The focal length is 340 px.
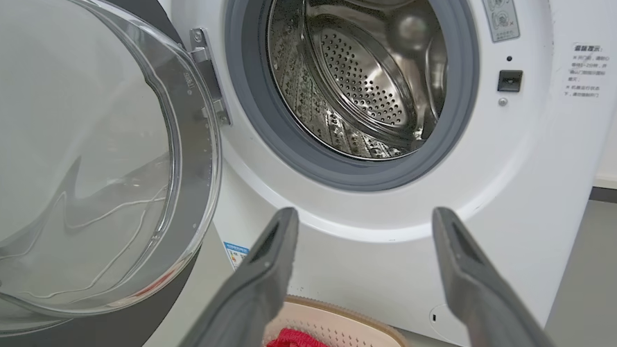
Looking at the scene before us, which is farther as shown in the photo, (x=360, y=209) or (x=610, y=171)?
(x=610, y=171)

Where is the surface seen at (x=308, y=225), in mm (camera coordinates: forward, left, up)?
(579, 0, -88)

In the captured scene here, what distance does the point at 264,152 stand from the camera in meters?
0.576

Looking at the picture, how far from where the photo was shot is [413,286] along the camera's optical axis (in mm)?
533

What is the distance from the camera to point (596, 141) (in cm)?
30.5

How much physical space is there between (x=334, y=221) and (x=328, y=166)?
0.309 ft

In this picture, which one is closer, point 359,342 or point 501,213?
point 501,213

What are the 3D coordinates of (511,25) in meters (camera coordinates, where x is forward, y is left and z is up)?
(0.318, -0.197, 0.145)

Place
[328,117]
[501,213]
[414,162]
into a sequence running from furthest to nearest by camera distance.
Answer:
1. [328,117]
2. [414,162]
3. [501,213]

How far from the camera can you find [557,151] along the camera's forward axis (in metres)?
0.329

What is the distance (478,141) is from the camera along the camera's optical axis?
38.7cm

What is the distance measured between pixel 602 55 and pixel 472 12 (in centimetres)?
12.6

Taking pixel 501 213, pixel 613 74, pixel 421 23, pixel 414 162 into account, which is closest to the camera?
pixel 613 74

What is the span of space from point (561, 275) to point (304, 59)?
2.266ft

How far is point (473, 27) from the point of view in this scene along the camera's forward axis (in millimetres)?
340

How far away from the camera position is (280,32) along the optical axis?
752 millimetres

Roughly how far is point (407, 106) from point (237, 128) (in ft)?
1.401

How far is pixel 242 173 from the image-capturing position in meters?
0.609

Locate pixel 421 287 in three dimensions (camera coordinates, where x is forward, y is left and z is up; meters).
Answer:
(0.524, -0.181, -0.184)

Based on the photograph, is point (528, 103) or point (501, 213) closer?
point (528, 103)

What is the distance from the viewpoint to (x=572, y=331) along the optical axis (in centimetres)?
55.6

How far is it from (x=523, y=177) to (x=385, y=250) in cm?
23.5

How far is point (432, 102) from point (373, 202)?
38.6cm
